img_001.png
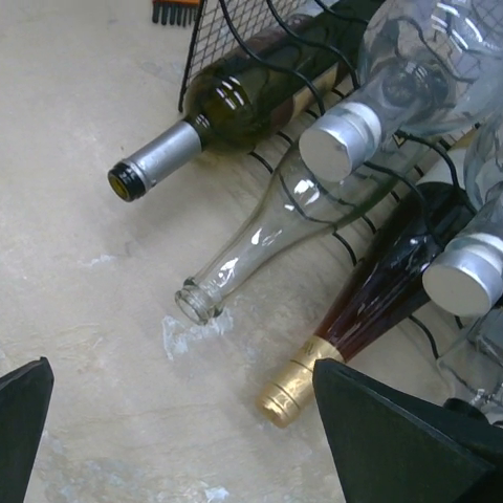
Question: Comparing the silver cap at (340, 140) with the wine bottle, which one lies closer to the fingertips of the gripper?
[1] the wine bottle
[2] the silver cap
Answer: [2]

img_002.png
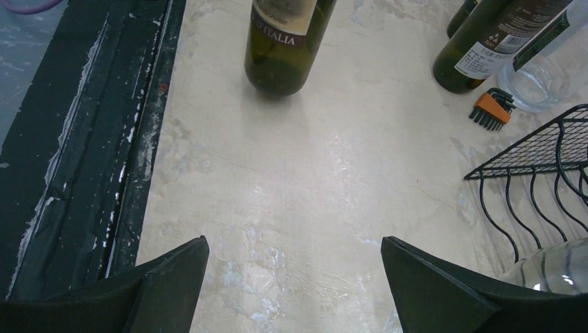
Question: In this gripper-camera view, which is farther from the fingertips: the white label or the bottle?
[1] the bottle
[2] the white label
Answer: [2]

